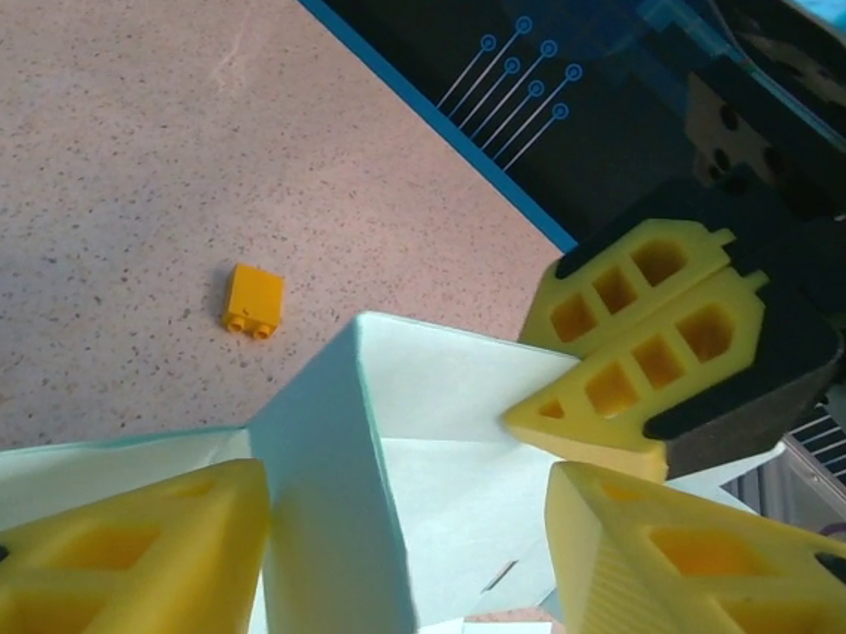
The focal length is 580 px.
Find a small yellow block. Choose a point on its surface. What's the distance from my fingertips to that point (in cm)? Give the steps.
Where the fingertips would meet: at (407, 490), depth ≈ 9.3 cm
Small yellow block: at (255, 292), depth ≈ 35.1 cm
Forward = object depth − fingertip depth = 35.1 − 9.3 = 25.8 cm
Right of the fingertips ≈ -8.8 cm
Down from the fingertips ≈ -2.5 cm
Total distance = √(forward² + right² + down²) = √(25.8² + (-8.8)² + (-2.5)²) = 27.4 cm
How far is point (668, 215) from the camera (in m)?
0.132
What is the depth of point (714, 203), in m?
0.128
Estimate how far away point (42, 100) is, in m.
0.367
